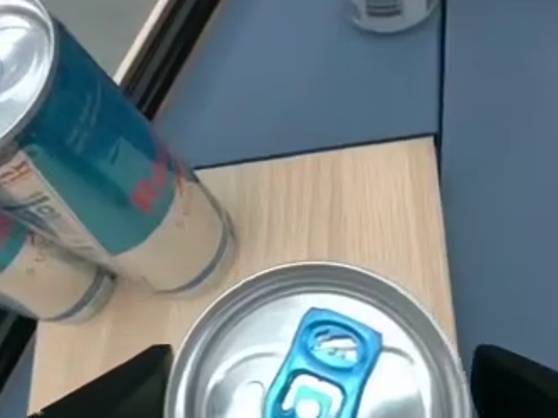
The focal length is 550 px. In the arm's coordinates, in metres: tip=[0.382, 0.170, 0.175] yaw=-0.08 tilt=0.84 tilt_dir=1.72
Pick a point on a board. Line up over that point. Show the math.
Board: at (353, 203)
Spot straight below the gripper: (324, 371)
Error right in the picture ~ 0.000 m
Error up in the picture ~ 0.104 m
Picture right, in the arm's axes = (cos(yaw), sin(yaw)) = (cos(-0.08), sin(-0.08)) = (0.997, -0.080)
Picture up, in the arm's axes = (-sin(yaw), cos(yaw)) = (0.080, 0.997)
Move = error right * picture right + error up * picture up = 0.000 * (0.997, -0.080) + 0.104 * (0.080, 0.997) = (0.008, 0.104) m
Goal = tip + move = (0.382, 0.170) + (0.008, 0.104) = (0.390, 0.274) m
Distance to move = sqrt(0.008**2 + 0.104**2) = 0.104 m
Lined up before the move (within 0.02 m)? 0.104 >= 0.02, so no
